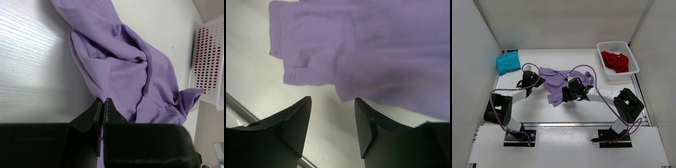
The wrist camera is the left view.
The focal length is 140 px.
Say which is more distant from the camera: the white table at column 31, row 70 or the lavender t-shirt at column 129, row 73. -> The lavender t-shirt
Point column 50, row 80 is how far from the camera? -> Approx. 17.7 cm
From the camera, how far is point column 178, row 45? -> Approx. 44.4 cm
Estimate depth: point column 196, row 134. -> Approx. 68.1 cm
How far away from the viewer does point column 82, row 97 sit? -> Approx. 21.3 cm
Point column 82, row 97 is how far from point column 48, row 102? -> Approx. 5.1 cm
How far away from the viewer does point column 65, row 9 sit? -> Approx. 16.2 cm
What's the z-distance of point column 48, row 102 from the camera? -> Approx. 17.8 cm
